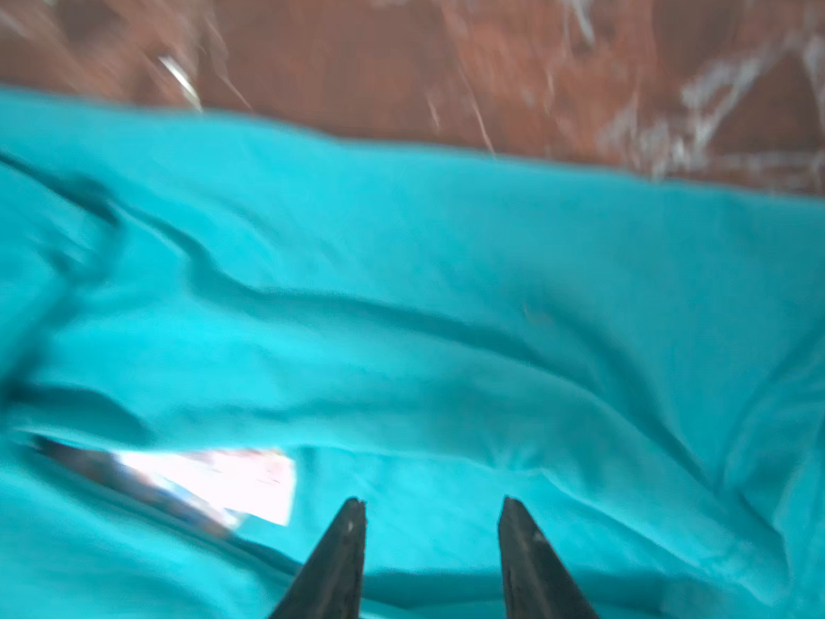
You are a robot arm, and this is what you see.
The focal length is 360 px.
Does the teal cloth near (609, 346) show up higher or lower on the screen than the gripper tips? higher
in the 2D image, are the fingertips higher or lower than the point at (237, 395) lower
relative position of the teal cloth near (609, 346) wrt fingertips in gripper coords right by 71 mm, then up by 13 mm, then forward by 56 mm
